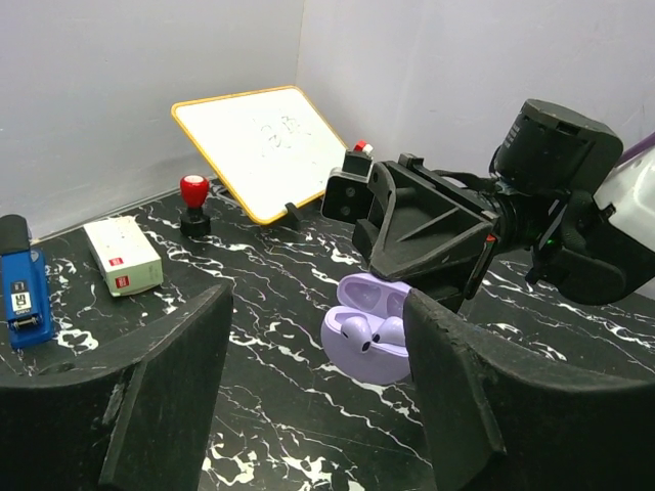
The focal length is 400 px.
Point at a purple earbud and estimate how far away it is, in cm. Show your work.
Position in the image: (390, 332)
Endpoints: (388, 317), (388, 344)
Size in pixels = 344 − 317 = 27 px
Real size ≈ 1.2 cm
Depth = focal length × real size ÷ size in pixels = 400 × 1.2 ÷ 27 = 17.8 cm
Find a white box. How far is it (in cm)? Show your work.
Position in the image: (128, 261)
Endpoints: (98, 264), (150, 243)
Size in pixels = √((150 − 98)² + (264 − 243)²) = 56 px
Real size ≈ 5.8 cm
Depth = focal length × real size ÷ size in pixels = 400 × 5.8 ÷ 56 = 41.4 cm
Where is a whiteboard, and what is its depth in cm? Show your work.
Position in the image: (267, 143)
Endpoints: (231, 95), (311, 200)
Size in pixels = √((311 − 231)² + (200 − 95)²) = 132 px
Real size ≈ 20.9 cm
Depth = focal length × real size ÷ size in pixels = 400 × 20.9 ÷ 132 = 63.3 cm
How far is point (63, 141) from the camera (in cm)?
50.4
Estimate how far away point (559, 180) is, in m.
0.28
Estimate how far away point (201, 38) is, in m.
0.60
